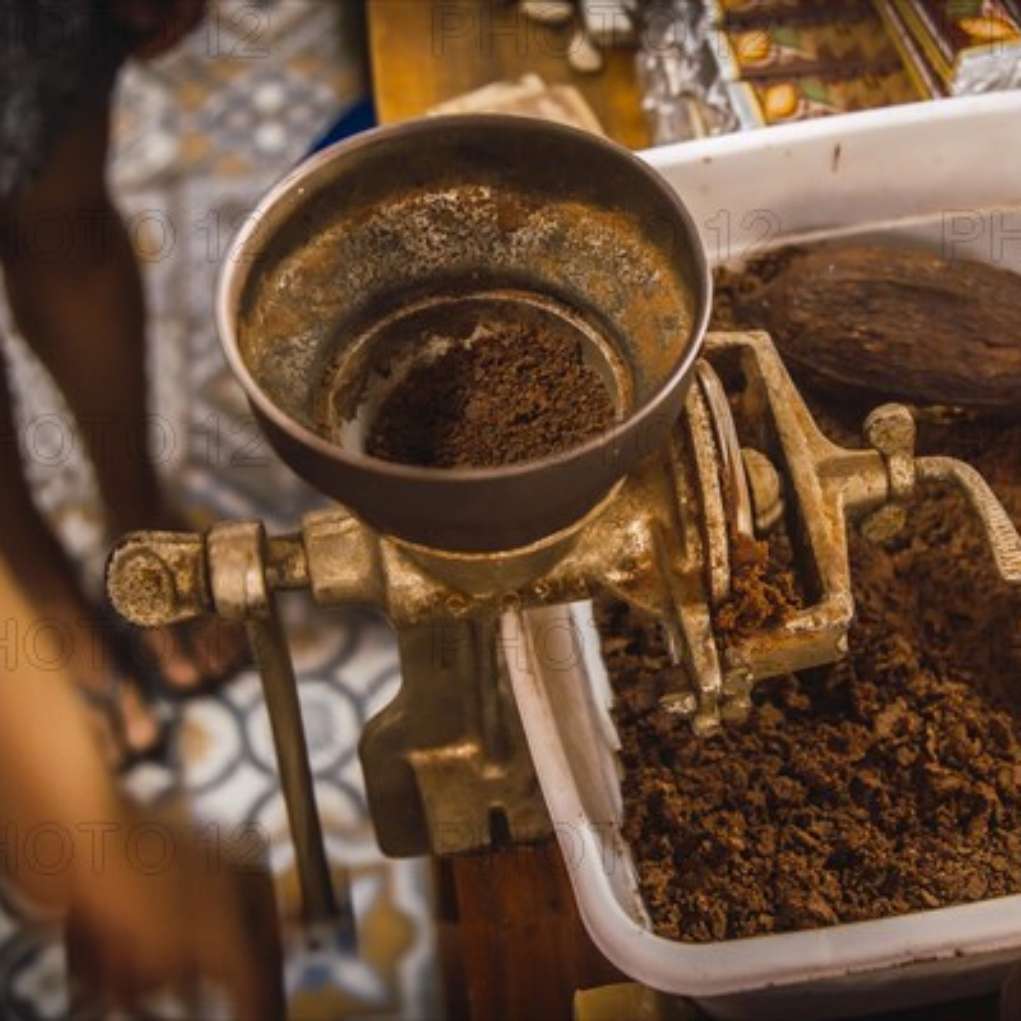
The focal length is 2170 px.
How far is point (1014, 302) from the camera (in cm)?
82.7
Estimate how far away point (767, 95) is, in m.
0.971
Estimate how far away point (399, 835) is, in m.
0.819
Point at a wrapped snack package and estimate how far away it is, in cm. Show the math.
Location: (825, 95)
Edges: (746, 103), (917, 88)
Size in pixels = √((917 - 746)² + (103 - 88)²) = 172 px
Physical size ≈ 7.7 cm
Distance = focal length · physical size / size in pixels = 2170 · 7.7 / 172 = 97.1 cm
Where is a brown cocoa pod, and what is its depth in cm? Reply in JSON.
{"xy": [935, 335], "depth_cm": 81.9}
